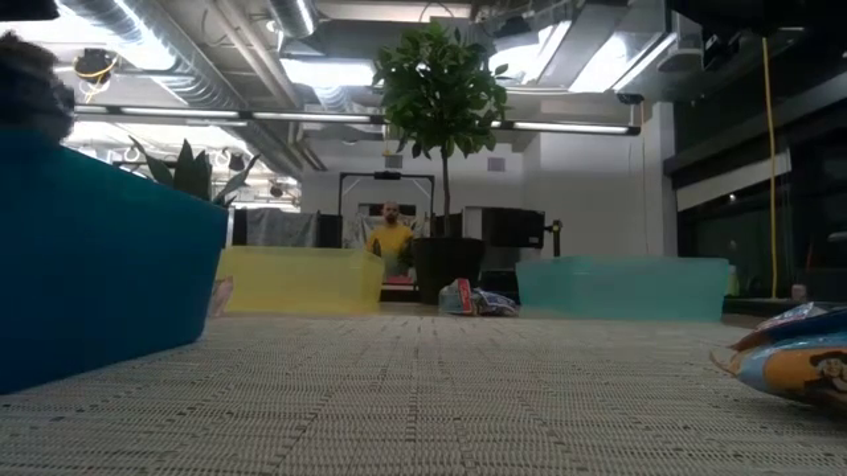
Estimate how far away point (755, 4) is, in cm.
38.1
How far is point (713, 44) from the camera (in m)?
0.483
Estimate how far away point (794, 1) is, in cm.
37.8
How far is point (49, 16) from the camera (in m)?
0.229
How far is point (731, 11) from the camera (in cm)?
39.7
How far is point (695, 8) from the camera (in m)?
0.415
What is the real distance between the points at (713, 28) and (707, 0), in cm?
3.9
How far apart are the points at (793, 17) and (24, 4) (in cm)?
57.8
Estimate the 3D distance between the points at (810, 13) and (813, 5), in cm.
0.8
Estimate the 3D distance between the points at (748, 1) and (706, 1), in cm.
3.3
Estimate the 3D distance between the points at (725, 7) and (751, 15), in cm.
2.3
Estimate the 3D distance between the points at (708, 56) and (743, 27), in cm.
5.6
